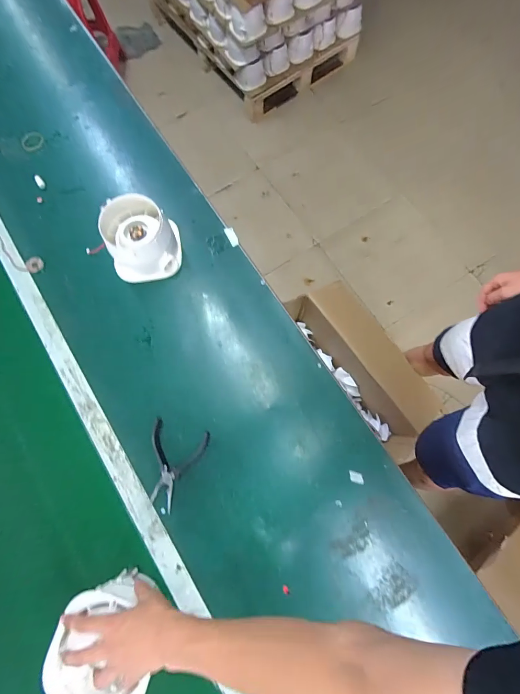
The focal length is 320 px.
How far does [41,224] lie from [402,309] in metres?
1.359

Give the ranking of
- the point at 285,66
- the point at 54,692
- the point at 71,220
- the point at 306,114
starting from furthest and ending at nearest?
the point at 306,114
the point at 285,66
the point at 71,220
the point at 54,692

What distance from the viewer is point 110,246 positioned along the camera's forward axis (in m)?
0.592

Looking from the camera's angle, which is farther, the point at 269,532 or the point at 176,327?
the point at 176,327

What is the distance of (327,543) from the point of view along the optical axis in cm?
56.3

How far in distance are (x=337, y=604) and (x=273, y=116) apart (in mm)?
2068

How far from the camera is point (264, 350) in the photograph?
2.067 feet

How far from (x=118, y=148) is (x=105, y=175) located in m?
0.077

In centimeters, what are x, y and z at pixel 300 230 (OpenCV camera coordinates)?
(19.1, -55.9, 154.4)

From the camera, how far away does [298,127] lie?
1.856m

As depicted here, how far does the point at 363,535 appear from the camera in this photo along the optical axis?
0.563m

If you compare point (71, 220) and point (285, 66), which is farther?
point (285, 66)

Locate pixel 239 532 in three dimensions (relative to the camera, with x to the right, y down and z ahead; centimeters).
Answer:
(-3.5, 32.0, 55.8)

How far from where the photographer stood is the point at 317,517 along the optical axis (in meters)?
0.573

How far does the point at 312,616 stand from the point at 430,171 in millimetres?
2482

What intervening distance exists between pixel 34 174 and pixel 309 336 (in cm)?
93.6

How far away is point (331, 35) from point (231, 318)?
1804mm

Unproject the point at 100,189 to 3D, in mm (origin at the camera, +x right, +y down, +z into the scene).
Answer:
(-343, -339, 695)

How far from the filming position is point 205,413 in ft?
1.984

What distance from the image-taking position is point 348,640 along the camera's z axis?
0.274 m

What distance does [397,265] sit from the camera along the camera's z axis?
152.2 centimetres

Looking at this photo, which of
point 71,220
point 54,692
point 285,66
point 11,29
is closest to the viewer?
point 54,692

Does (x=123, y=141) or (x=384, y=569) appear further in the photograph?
(x=123, y=141)
